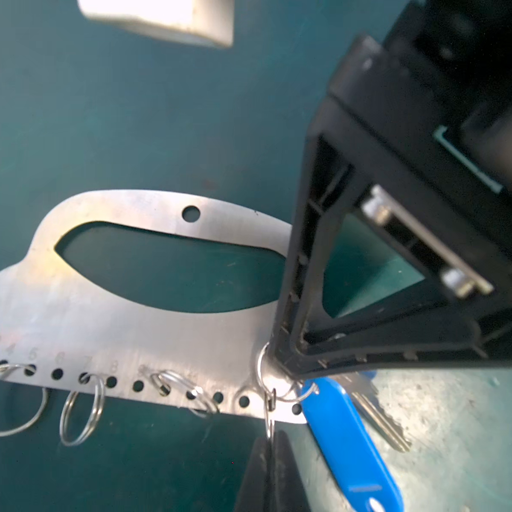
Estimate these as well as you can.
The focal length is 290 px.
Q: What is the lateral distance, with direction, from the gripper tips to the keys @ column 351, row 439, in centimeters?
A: 3.1 centimeters to the right.
